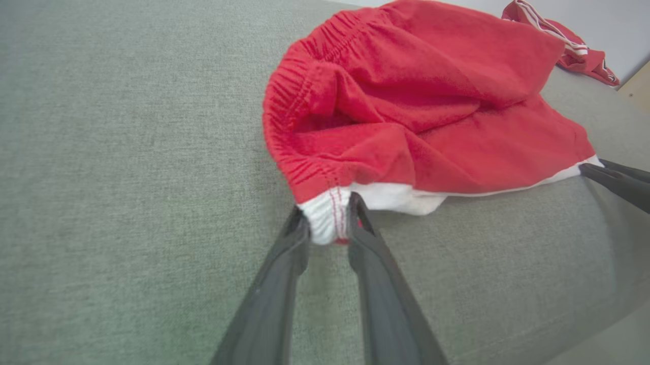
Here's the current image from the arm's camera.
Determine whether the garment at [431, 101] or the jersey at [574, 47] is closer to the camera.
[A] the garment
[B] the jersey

[A] the garment

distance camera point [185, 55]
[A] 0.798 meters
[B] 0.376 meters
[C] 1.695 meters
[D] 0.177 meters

[D] 0.177 meters

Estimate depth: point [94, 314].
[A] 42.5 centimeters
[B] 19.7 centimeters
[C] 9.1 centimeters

[C] 9.1 centimeters

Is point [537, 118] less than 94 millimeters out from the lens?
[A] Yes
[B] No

[B] No

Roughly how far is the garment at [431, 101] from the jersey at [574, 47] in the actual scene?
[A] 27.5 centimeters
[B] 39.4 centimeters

[B] 39.4 centimeters

